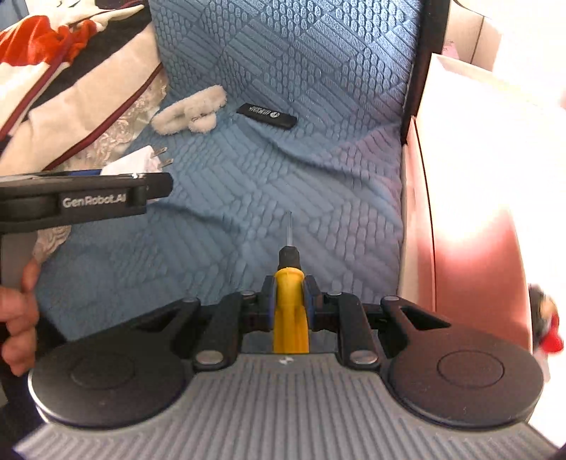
Relative to the camera, the blue seat cover near column 318, row 170 sits at a depth of 0.255 m.
The yellow-handled screwdriver near column 289, row 311 has a depth from the camera of 0.113 m.
Between the spot at pixel column 380, row 75 and the spot at pixel column 364, row 113, the object deeper in the scene is the spot at pixel column 364, row 113.
The yellow-handled screwdriver near column 289, row 311 and the blue seat cover near column 318, row 170 are 0.171 m apart.
The spot at pixel column 373, row 121 lies at roughly 0.272 m from the camera.
The spot at pixel column 390, row 380 appears at a camera distance of 0.048 m.
In this photo, of the spot at pixel column 142, row 266 and the spot at pixel column 403, row 111, the more distant one is the spot at pixel column 403, row 111.
The distance from the camera to the spot at pixel column 282, row 237 is 0.218 m.
